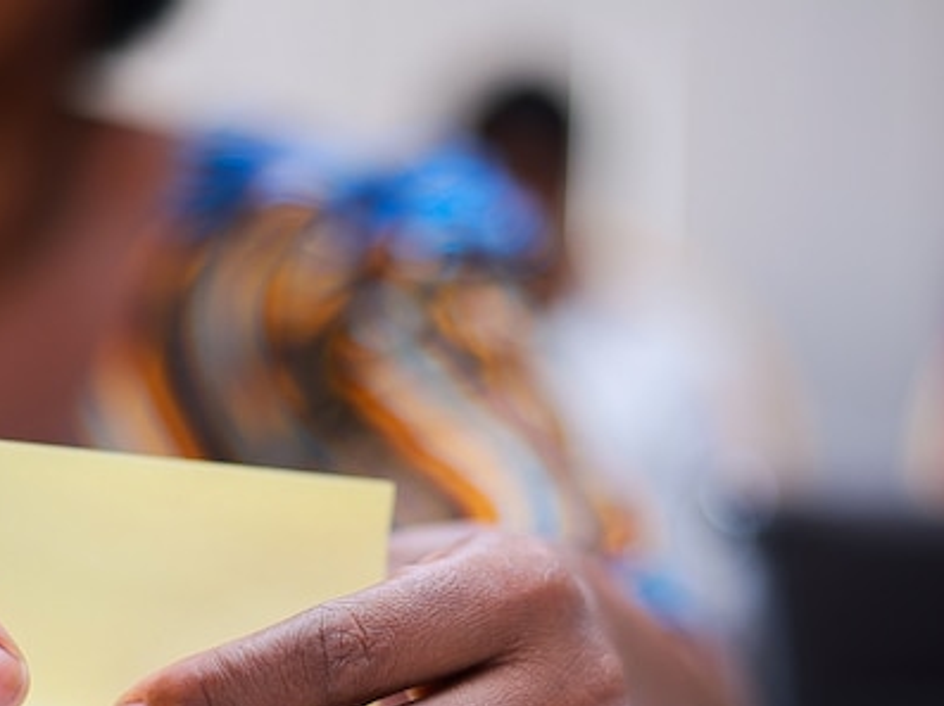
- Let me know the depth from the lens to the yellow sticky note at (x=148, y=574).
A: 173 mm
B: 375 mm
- B
